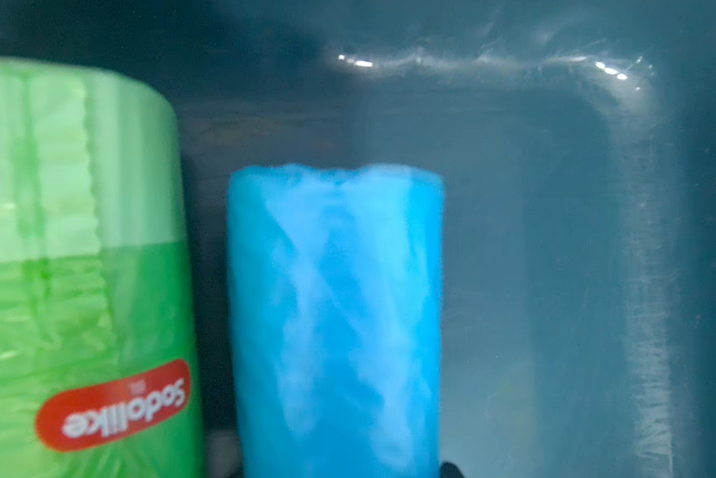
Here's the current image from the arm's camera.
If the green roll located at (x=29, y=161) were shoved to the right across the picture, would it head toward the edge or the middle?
the middle
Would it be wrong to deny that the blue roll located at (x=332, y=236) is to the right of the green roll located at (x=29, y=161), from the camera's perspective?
yes
